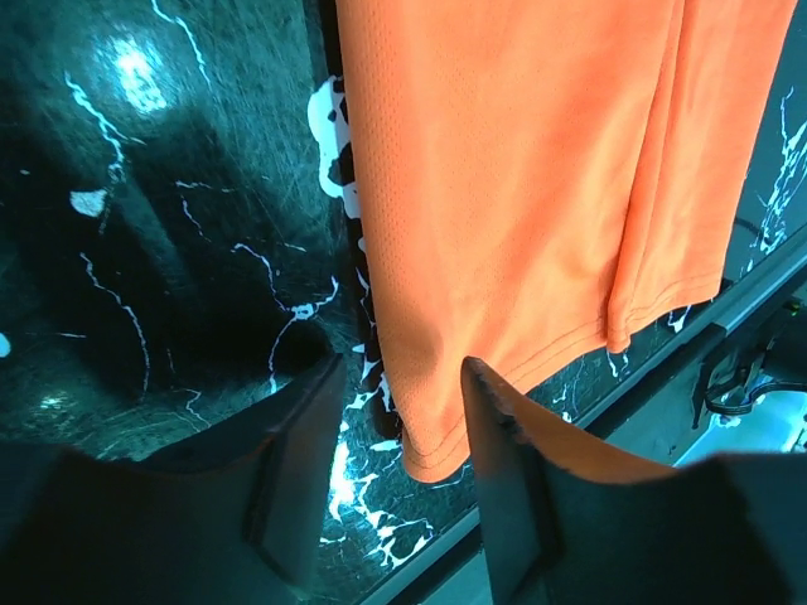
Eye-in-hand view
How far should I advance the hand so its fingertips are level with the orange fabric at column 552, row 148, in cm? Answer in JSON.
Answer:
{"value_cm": 6.7}
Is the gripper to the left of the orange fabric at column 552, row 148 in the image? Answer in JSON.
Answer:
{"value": true}
